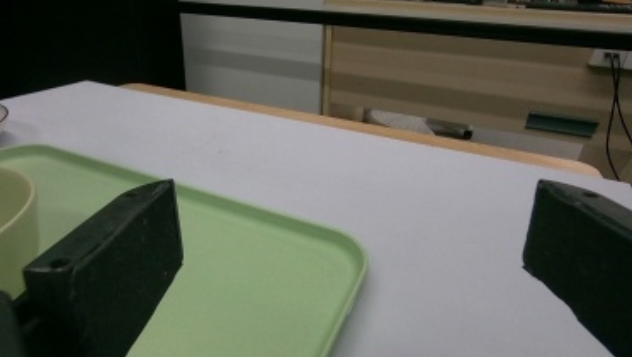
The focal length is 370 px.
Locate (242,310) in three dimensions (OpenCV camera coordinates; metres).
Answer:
(-0.042, 0.074, 0.211)

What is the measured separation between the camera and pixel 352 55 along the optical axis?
1.41 meters

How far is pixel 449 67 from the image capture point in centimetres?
128.8

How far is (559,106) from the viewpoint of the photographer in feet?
3.93

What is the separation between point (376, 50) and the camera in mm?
1367

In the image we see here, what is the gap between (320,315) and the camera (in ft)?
0.69

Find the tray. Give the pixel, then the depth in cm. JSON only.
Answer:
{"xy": [240, 291], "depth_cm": 22.3}

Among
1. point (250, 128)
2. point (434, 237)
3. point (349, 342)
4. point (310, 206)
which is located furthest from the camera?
point (250, 128)

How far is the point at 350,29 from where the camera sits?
1.37 meters

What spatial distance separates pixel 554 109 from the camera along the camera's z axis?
120.8 cm

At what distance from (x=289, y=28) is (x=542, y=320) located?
1431mm

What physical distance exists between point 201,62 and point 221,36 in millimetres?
176

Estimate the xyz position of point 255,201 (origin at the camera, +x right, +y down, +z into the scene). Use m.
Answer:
(-0.051, 0.019, 0.317)

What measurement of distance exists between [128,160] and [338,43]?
1186 millimetres

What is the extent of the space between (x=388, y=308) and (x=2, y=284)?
19.4cm

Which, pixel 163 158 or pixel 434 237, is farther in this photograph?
pixel 163 158

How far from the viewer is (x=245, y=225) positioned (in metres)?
0.28

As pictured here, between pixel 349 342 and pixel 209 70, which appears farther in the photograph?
pixel 209 70
